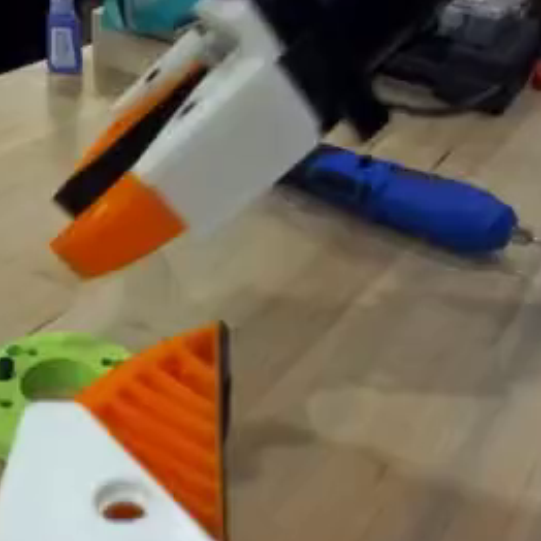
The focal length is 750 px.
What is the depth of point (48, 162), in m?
0.622
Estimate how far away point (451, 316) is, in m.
0.492
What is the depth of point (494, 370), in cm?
45.2
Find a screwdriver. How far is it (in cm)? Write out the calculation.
Position in the image: (422, 205)
Opposite edges: (402, 230), (423, 174)
Size in pixels = √((423 − 402)² + (230 − 174)²) = 60 px
Physical size ≈ 4.3 cm
Depth = focal length × physical size ÷ size in pixels = 750 × 4.3 ÷ 60 = 53.8 cm
